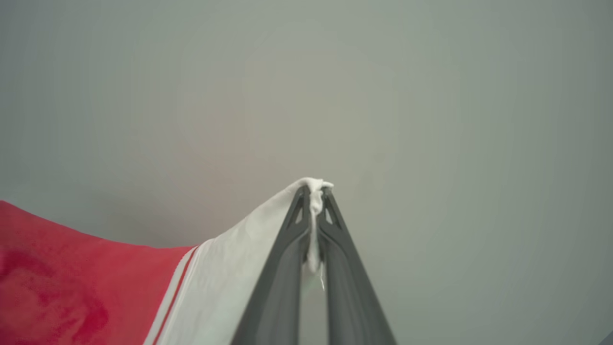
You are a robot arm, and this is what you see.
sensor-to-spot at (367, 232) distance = 35.7 cm.
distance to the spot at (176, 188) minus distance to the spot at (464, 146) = 13.5 cm.
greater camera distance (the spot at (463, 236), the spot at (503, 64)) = The spot at (463, 236).
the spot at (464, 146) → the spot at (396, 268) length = 20.5 cm.
